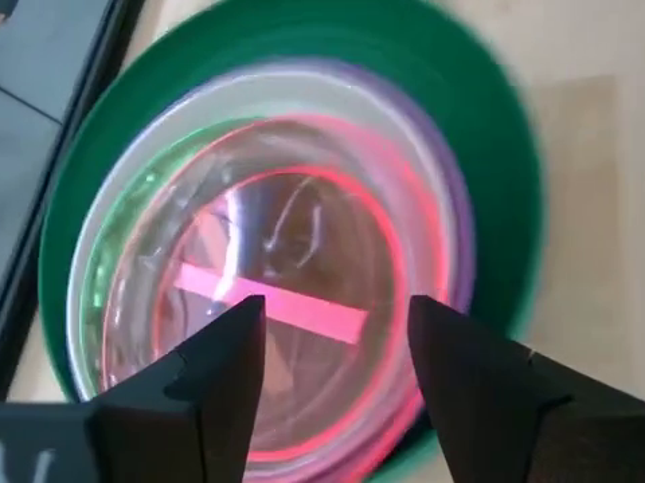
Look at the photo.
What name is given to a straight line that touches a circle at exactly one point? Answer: A tangent
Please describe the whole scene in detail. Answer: A stack of round, dish-like items rests on a light, wood-coloured surface, with a wide green one at the bottom and clear, pink-rimmed ones towards the top. Two black gripper fingers extend into the view from the lower edge. A dark edge and a grey tiled area are visible at the upper left, and the picture is somewhat blurred.
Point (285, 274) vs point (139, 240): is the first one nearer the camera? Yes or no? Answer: Yes.
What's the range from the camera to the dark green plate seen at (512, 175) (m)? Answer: 0.17
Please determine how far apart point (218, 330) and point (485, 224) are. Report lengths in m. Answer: 0.13
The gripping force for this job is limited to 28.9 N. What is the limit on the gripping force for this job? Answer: 28.9 N
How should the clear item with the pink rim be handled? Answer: It should be grasped gently by its rim and lifted slowly so that the items beneath it are not disturbed.
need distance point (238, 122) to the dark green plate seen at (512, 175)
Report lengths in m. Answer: 0.13
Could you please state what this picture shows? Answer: The picture shows a black two-fingered gripper positioned over a stack of colourful round dishes on a light surface.
